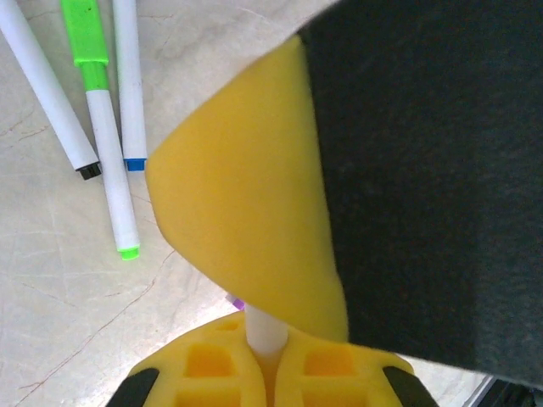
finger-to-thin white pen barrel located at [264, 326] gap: 0.028 m
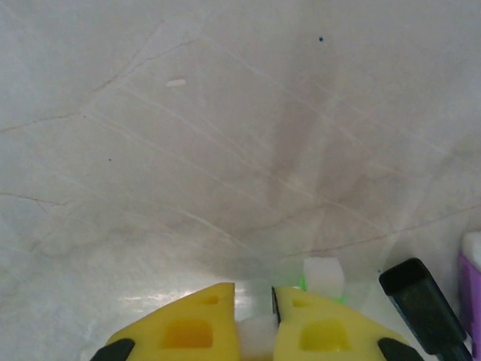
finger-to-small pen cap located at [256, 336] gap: 0.021 m
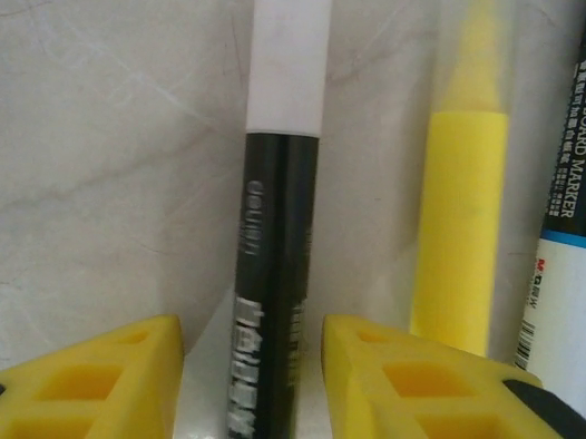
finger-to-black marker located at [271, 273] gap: 0.023 m
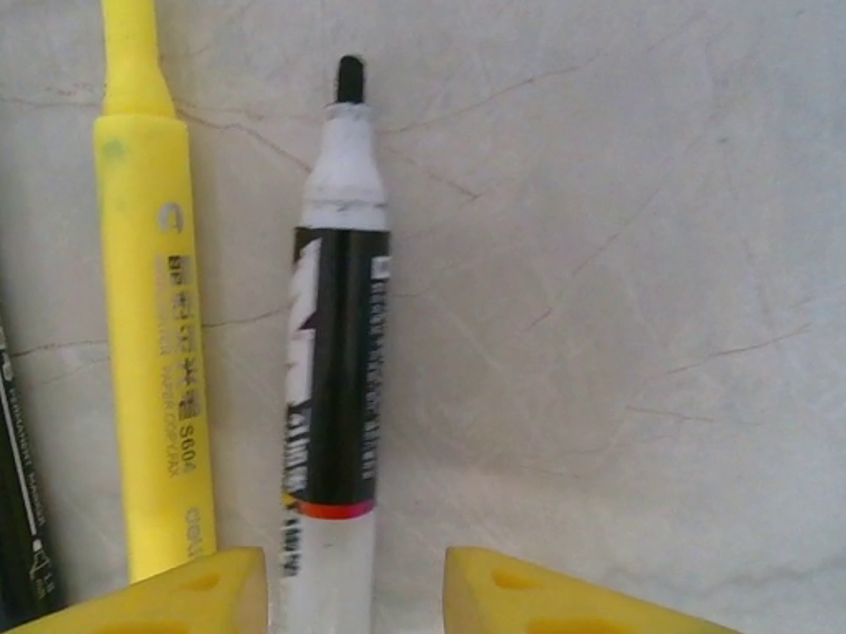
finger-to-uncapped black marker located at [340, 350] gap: 0.034 m
